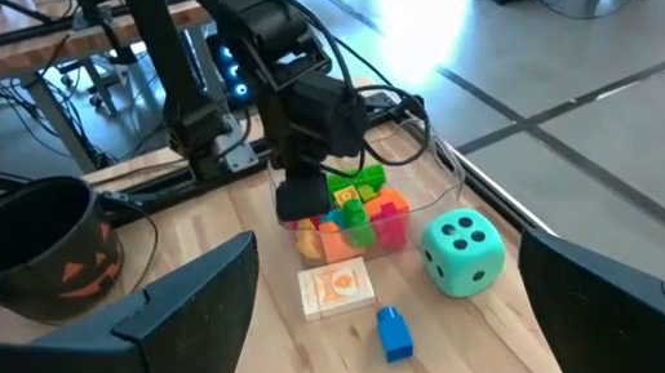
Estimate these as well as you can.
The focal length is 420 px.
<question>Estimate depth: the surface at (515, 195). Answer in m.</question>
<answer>1.82 m</answer>
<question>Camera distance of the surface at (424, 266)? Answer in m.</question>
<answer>0.58 m</answer>
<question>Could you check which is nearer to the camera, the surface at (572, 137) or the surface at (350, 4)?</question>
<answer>the surface at (572, 137)</answer>
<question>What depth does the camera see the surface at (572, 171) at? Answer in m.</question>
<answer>1.87 m</answer>
